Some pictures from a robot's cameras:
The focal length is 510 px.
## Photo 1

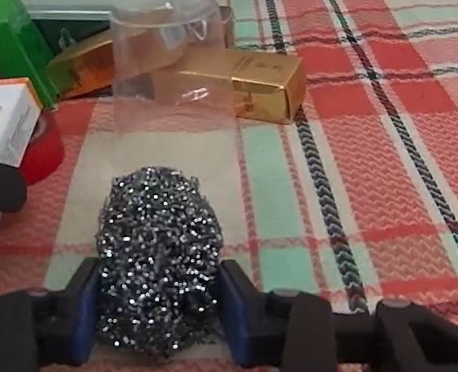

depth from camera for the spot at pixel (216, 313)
About 13.2 centimeters.
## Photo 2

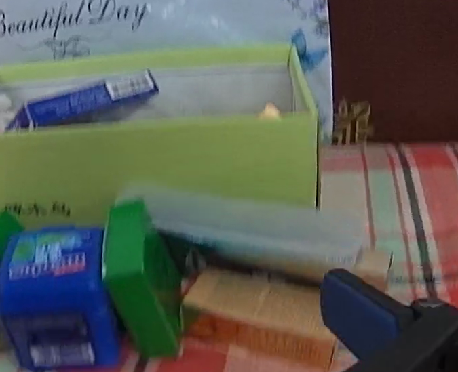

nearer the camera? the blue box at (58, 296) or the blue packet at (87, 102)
The nearer one is the blue box.
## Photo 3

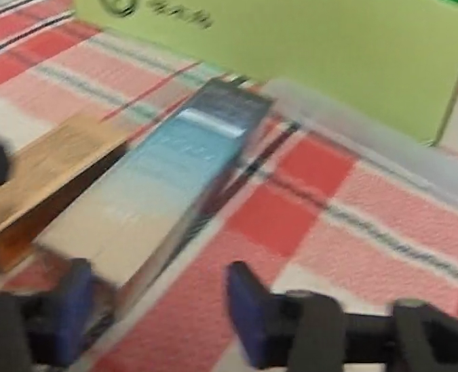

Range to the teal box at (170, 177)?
Close to 20.8 centimeters.
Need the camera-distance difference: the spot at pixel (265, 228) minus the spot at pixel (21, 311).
Roughly 13.8 centimeters farther from the camera.
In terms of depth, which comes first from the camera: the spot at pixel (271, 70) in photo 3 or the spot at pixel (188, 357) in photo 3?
The closer one is the spot at pixel (188, 357) in photo 3.
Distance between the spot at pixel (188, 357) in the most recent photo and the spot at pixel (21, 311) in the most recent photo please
It comes to 9.6 centimeters.
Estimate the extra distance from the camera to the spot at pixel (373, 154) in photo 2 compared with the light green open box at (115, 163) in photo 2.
Just about 12.1 centimeters.
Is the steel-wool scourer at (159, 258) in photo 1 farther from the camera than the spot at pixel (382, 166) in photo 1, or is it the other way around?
The spot at pixel (382, 166) in photo 1 is further.
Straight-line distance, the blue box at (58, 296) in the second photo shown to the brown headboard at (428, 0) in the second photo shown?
Estimated: 36.4 centimeters.
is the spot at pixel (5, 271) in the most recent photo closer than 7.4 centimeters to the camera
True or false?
False.
